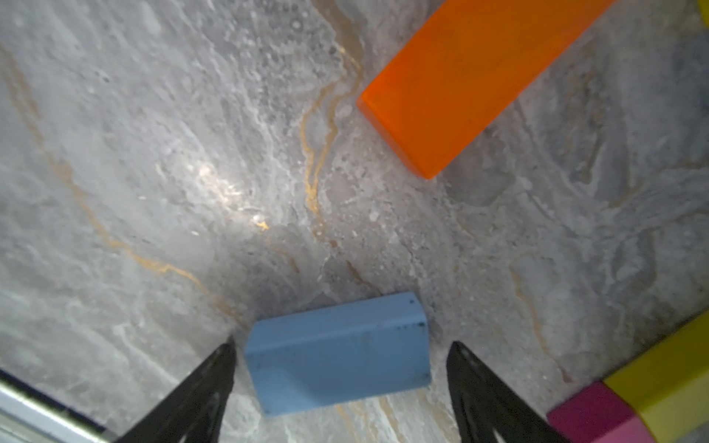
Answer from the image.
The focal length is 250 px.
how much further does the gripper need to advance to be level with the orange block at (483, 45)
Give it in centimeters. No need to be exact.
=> 1
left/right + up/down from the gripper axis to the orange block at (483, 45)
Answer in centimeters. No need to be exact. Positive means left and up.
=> -3, 10
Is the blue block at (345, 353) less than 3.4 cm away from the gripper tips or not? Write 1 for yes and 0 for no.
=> 1
